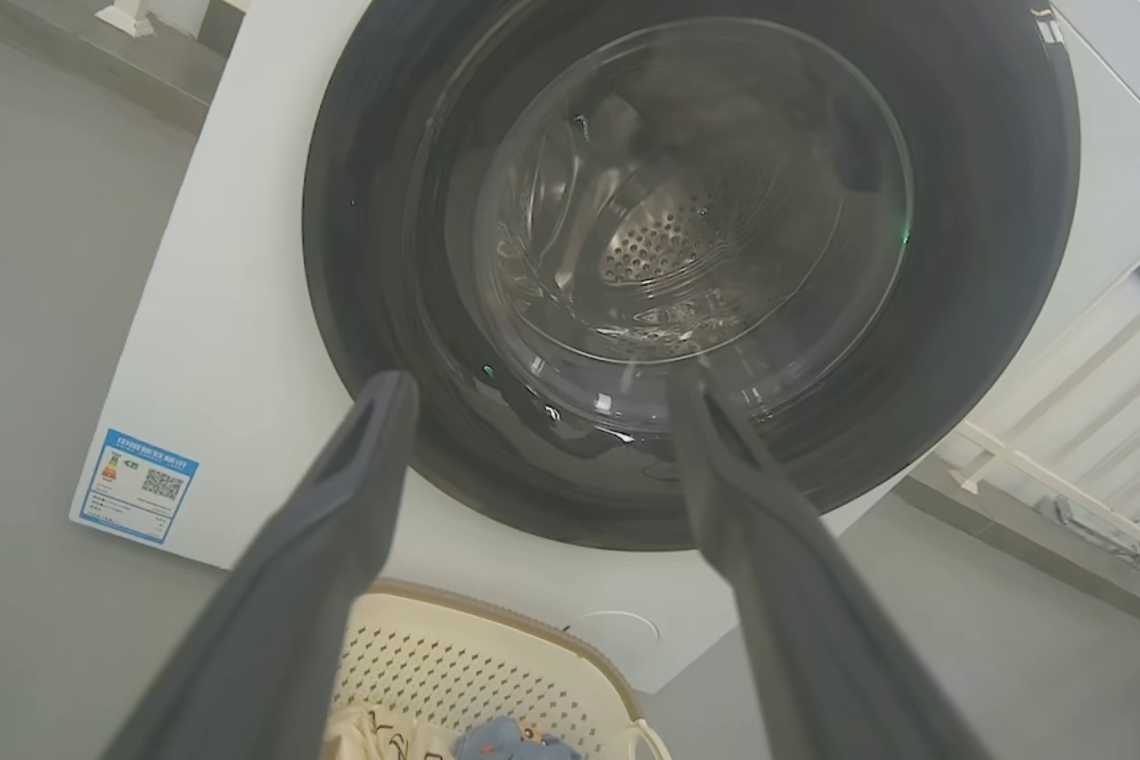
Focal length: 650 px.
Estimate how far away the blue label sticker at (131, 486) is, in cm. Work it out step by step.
Physical size ≈ 6.5 cm
Opposite edges: (96, 473), (181, 505)
Size in the image = √((181 - 96)² + (505 - 473)²) = 91 px
Distance = focal length · physical size / size in the image = 650 · 6.5 / 91 = 46.4 cm
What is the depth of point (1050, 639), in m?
1.510
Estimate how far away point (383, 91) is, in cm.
33.4
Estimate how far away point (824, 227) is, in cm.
45.3
